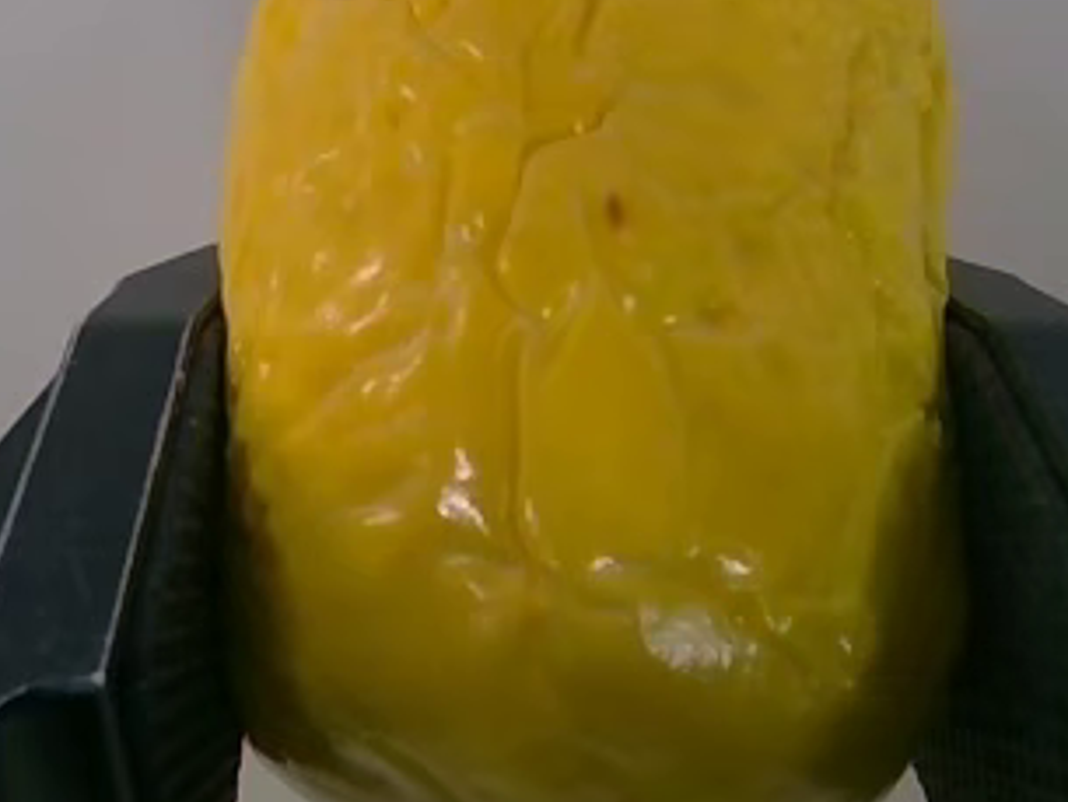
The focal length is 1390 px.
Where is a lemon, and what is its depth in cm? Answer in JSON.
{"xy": [604, 607], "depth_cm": 6.2}
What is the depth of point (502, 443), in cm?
6.4
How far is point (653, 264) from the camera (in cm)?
6.7
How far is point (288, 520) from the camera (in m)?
0.069
